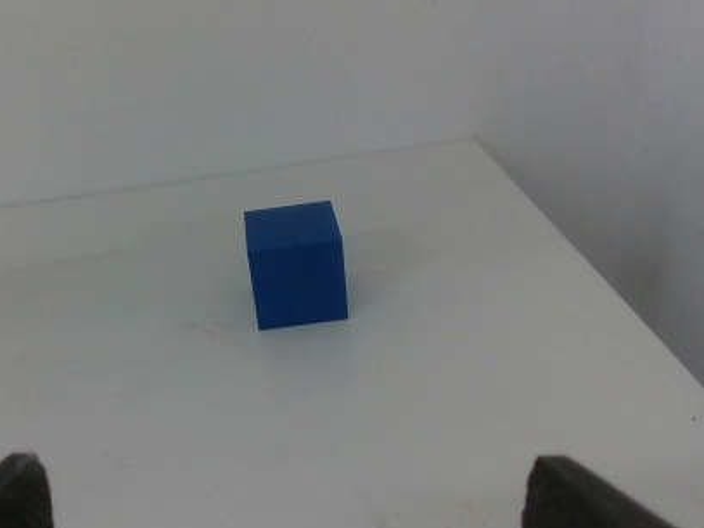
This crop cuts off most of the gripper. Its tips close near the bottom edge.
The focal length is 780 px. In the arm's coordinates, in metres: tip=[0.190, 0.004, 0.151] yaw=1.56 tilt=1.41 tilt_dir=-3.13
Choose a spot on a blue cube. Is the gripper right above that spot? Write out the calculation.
Blue cube: pixel (298, 265)
Where the gripper would land: below the image
Error right in the image ~ 0.007 m
Error up in the image ~ 0.281 m
Image right, in the arm's axes = (cos(yaw), sin(yaw)) = (cos(1.56), sin(1.56)) = (0.011, 1.000)
Image up, in the arm's axes = (-sin(yaw), cos(yaw)) = (-1.000, 0.011)
Move = error right * image right + error up * image up = 0.007 * (0.011, 1.000) + 0.281 * (-1.000, 0.011) = (-0.281, 0.010) m
Target = tip + move = (0.190, 0.004) + (-0.281, 0.010) = (-0.091, 0.014) m
Distance to move = sqrt((-0.281)**2 + 0.010**2) = 0.281 m
Lined up (within 0.02 m)? 0.281 >= 0.02, so no
